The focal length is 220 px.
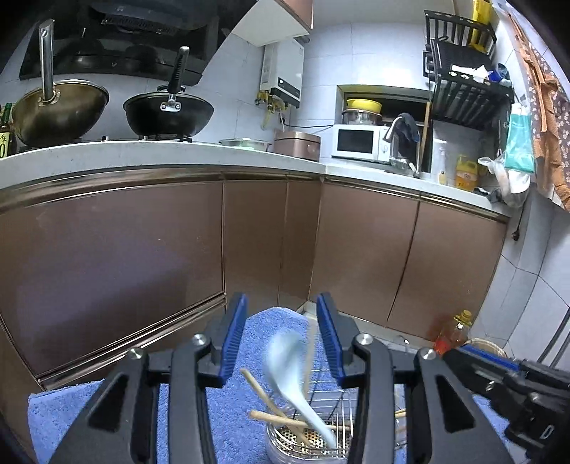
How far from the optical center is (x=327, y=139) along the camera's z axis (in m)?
1.458

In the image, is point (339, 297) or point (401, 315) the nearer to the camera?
point (401, 315)

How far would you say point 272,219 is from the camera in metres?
0.709

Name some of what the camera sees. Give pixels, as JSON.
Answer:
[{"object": "light blue ceramic spoon", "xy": [288, 371]}, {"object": "round clear utensil holder", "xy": [306, 439]}]

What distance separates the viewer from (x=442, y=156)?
40.98 inches

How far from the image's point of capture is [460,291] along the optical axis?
2.318 ft

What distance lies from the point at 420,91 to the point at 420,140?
0.439 metres

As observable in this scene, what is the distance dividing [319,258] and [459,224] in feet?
2.245

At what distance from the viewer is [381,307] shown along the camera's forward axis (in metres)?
0.933

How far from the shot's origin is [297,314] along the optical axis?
0.448 m

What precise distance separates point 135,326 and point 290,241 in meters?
0.624

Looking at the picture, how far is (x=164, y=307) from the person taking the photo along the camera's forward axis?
1.350ft

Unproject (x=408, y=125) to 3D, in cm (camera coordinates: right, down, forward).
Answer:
(67.8, -59.3, 96.6)

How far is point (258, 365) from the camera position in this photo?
0.999 ft

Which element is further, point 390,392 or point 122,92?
point 122,92

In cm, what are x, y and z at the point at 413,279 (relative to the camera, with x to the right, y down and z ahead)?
(56.7, 20.1, 82.8)

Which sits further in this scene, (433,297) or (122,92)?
(433,297)

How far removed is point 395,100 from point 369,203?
105.0cm
